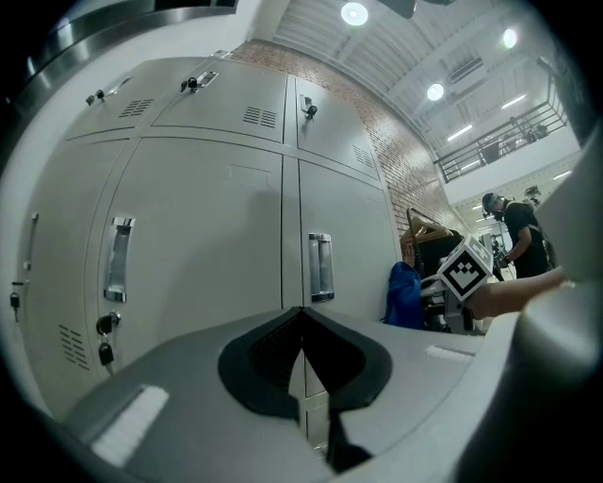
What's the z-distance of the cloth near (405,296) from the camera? 9.1 inches.
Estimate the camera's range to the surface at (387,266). 11.6 inches.
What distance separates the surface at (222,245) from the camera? 6.5 inches.
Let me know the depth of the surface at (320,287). 8.3 inches.
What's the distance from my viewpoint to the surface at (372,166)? 14.9 inches.
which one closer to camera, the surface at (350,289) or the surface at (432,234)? The surface at (350,289).
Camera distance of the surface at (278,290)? 7.2 inches.
